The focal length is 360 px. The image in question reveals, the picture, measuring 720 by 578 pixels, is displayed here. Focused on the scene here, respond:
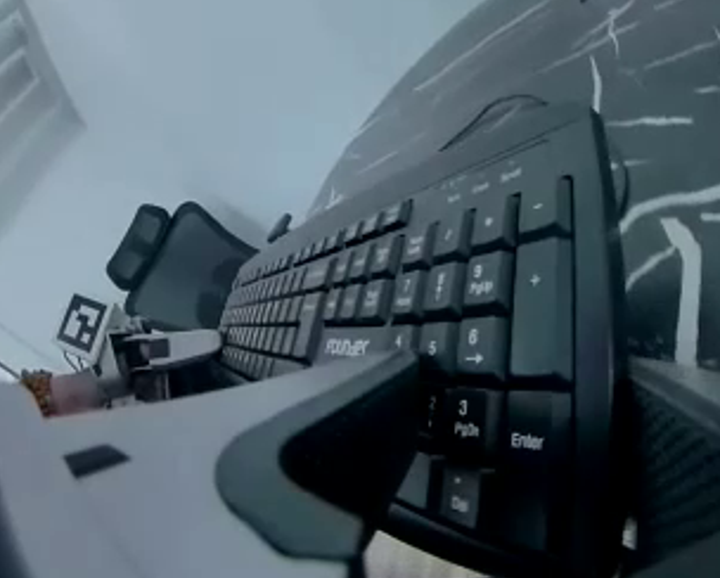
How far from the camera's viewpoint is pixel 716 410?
2.13 inches

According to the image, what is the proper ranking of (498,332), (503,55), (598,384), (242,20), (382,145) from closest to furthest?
1. (598,384)
2. (498,332)
3. (503,55)
4. (382,145)
5. (242,20)

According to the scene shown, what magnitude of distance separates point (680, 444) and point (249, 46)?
1.126m

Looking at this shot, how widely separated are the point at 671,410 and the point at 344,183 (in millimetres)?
569

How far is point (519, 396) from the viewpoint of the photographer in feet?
0.317

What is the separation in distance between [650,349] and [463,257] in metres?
0.090

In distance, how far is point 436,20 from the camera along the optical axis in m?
0.617

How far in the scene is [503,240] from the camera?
0.335 feet

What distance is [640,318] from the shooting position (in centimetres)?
12.3

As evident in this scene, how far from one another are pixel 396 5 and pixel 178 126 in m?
1.016

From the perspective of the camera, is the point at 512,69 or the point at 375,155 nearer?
the point at 512,69

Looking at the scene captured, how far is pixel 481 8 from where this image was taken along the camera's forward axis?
1.700 ft

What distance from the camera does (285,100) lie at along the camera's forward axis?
1.000m

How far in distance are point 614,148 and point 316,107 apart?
3.172 feet

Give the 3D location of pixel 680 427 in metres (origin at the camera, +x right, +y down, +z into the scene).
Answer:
(0.068, 0.038, 0.062)

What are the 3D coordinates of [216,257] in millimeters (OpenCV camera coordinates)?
(-598, -113, 1583)

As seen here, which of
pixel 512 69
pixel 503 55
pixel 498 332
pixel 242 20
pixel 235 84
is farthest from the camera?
pixel 235 84

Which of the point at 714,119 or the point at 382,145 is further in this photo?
the point at 382,145

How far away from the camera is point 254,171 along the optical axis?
137.7 centimetres

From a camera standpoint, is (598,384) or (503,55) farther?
(503,55)

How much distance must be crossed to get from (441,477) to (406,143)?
42.2 centimetres

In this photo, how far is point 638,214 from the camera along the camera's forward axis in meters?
0.137

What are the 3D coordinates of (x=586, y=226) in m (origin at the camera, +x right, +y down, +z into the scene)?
(0.061, -0.015, 0.085)
